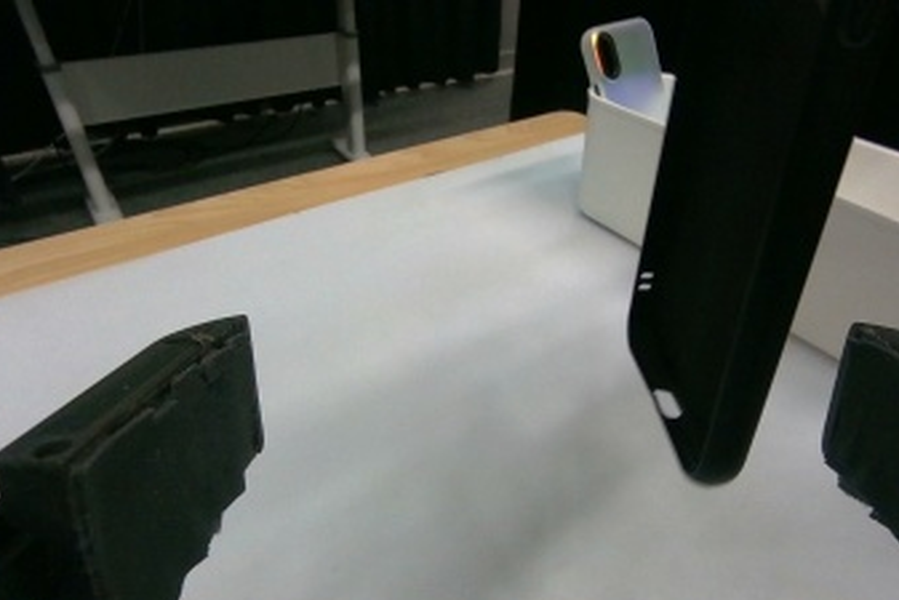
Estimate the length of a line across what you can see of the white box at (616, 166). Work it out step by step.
Actual span ≈ 8.8 cm
Edges: (604, 226), (628, 111)
Span in pixels = sqrt((628 - 604)^2 + (226 - 111)^2) = 117 px
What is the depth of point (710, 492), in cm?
26.9
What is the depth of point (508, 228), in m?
0.440
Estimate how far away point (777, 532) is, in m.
0.255
